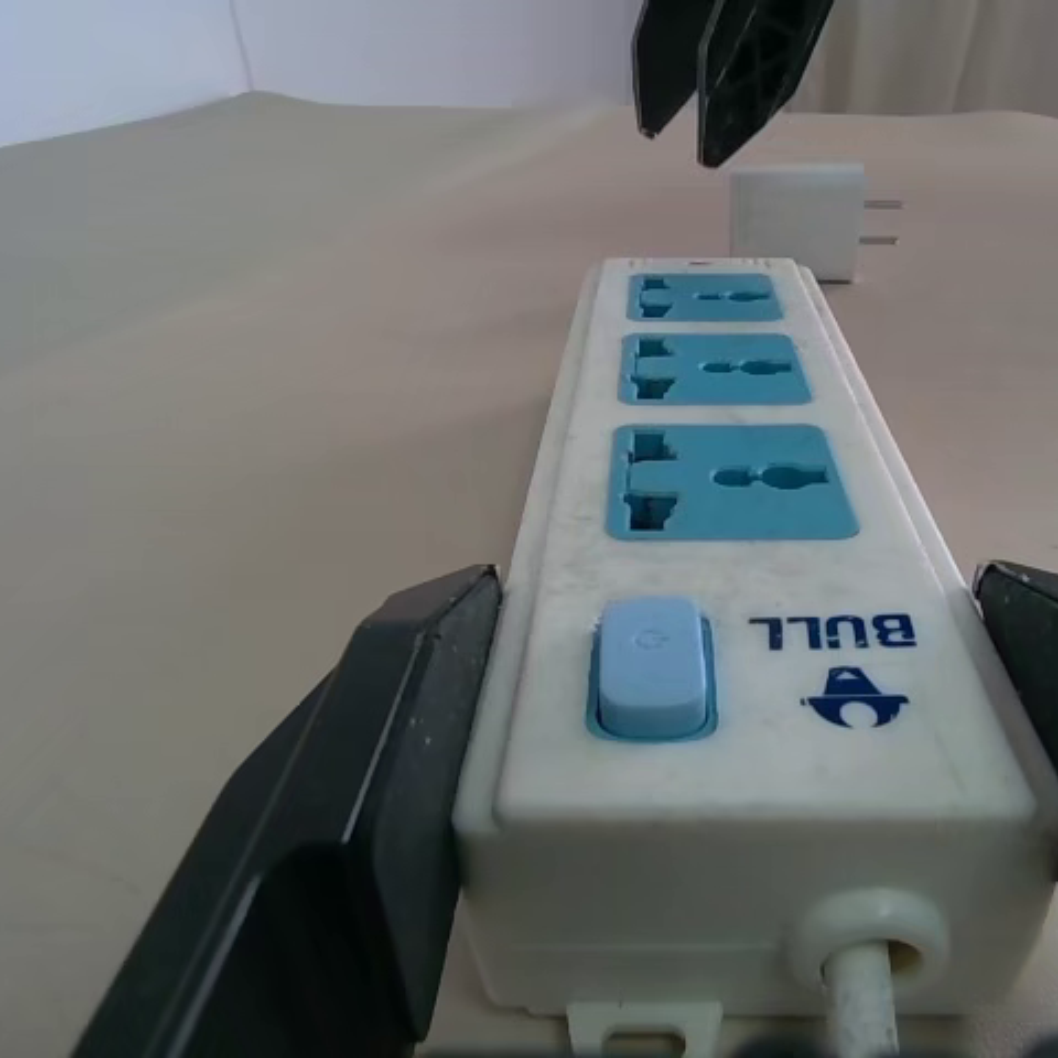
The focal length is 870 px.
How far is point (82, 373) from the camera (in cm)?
24.1
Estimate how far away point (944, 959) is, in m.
0.082
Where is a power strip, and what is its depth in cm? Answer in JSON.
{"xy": [757, 761], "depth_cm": 8.0}
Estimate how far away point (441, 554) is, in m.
0.168
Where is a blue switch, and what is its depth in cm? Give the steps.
Position in the image: (655, 638)
Opposite edges: (596, 668), (710, 668)
Span in the image = 710 − 596 = 114 px
Real span ≈ 1.1 cm
Depth = focal length × real span ÷ span in the image = 870 × 1.1 ÷ 114 = 8.4 cm
